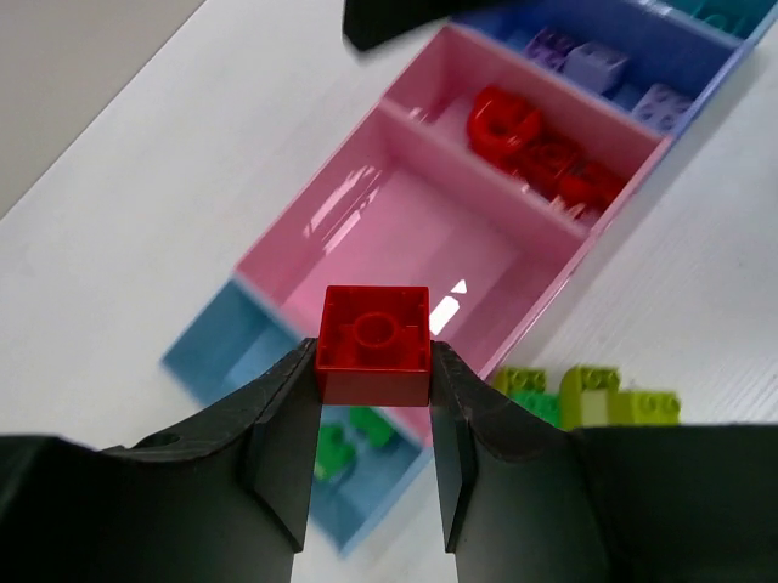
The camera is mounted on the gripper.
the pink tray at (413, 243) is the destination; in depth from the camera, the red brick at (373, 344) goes farther
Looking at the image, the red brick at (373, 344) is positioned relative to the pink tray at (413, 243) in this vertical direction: down.
